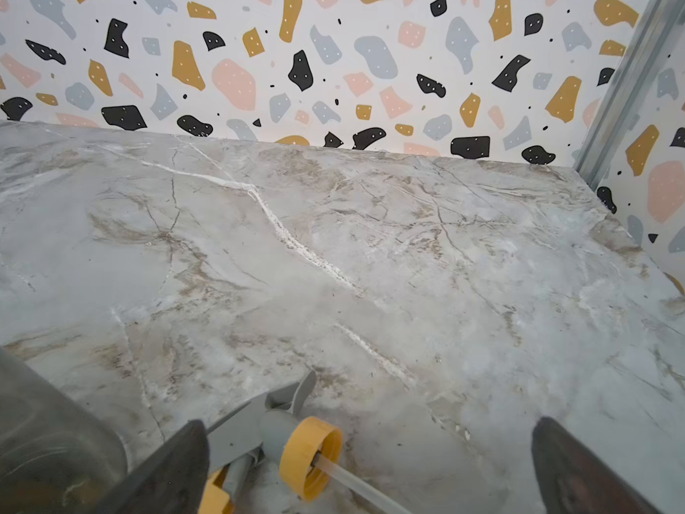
Q: Depth to the spot at pixel column 453, row 114, please. [inches] Leave out the unit.
A: 16.8
Q: How far apart, point to point, are the spot at pixel column 583, row 82 and the spot at pixel column 138, row 455 (inches)? Leave out the unit.
A: 21.4
Q: I'd like to know the distance between the spot at pixel column 126, row 347 and the spot at pixel column 157, row 273. [inches] Leave out the unit.
A: 2.5
Q: Distance of the spot at pixel column 126, row 347 from the lens (inches)? Leave out the unit.
A: 9.0
Q: How much distance lies between the spot at pixel column 468, row 301 and the spot at pixel column 453, row 114, point to point (inches)? Leave out the unit.
A: 10.9
Q: Could you estimate how far the spot at pixel column 468, row 301 is from the camera (inches)? Leave out the unit.
A: 10.0
Q: how about the spot at pixel column 157, row 273, is it farther than 5 inches from the camera
A: yes
